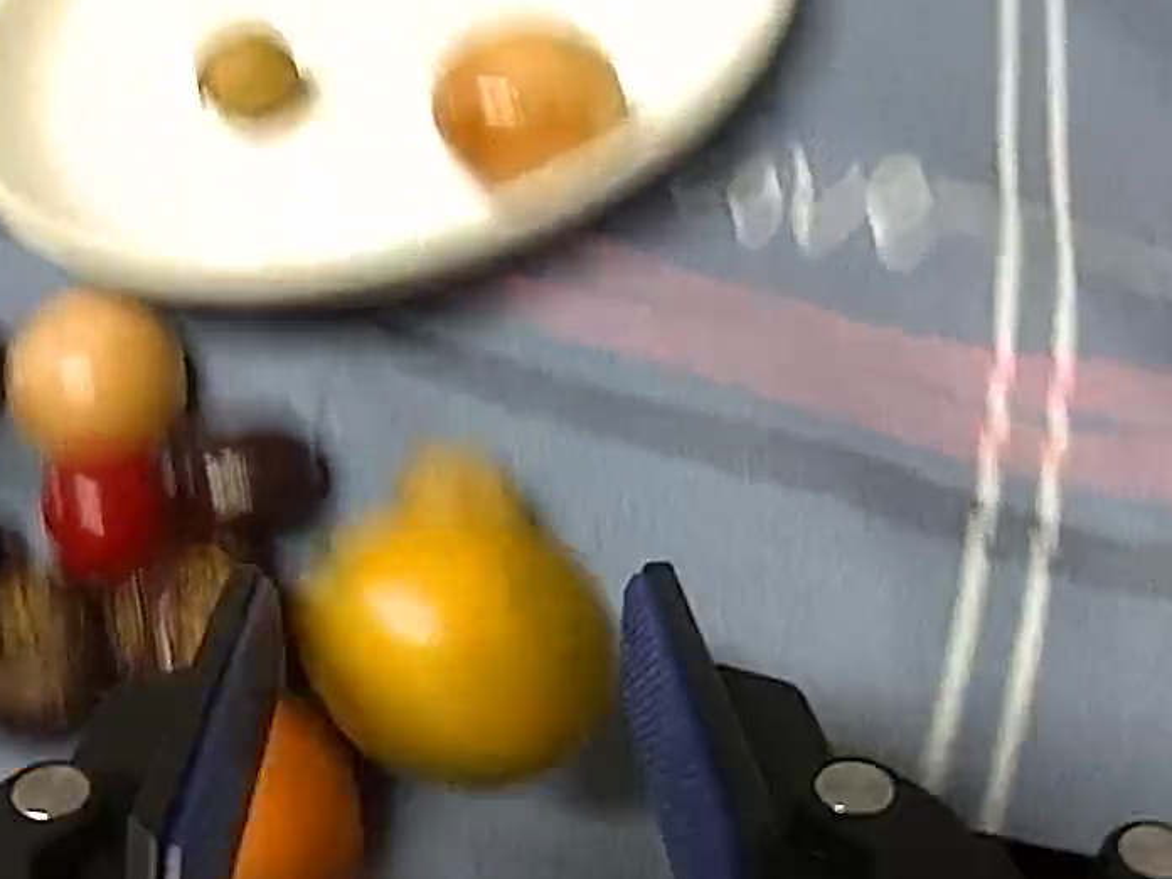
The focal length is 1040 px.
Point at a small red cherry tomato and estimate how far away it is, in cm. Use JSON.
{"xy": [101, 512], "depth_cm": 20.8}
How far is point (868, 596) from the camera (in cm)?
18.0
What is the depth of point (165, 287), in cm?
22.9
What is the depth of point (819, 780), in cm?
7.4
